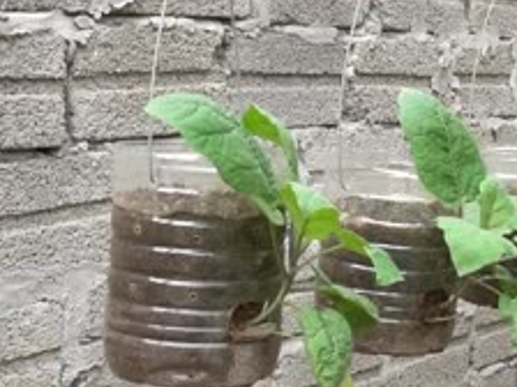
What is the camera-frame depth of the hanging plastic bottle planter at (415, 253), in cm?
140.1
